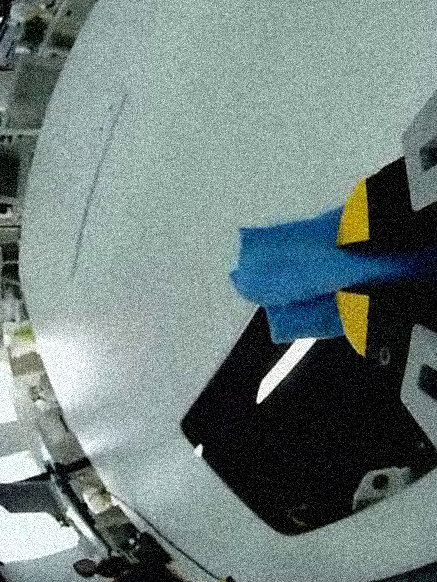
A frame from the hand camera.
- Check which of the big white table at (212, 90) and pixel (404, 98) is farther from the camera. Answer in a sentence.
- That would be the big white table at (212, 90).
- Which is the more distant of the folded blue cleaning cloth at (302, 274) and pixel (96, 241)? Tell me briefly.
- Farther: pixel (96, 241)
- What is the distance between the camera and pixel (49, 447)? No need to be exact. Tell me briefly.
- Around 146 centimetres.
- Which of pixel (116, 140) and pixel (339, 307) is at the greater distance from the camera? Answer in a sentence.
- It's pixel (116, 140).
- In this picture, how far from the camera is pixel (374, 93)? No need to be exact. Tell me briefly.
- Close to 10 centimetres.
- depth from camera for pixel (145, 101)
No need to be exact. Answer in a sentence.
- It's 24 centimetres away.
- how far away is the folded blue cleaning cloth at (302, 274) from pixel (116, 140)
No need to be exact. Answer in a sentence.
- I get 29 centimetres.
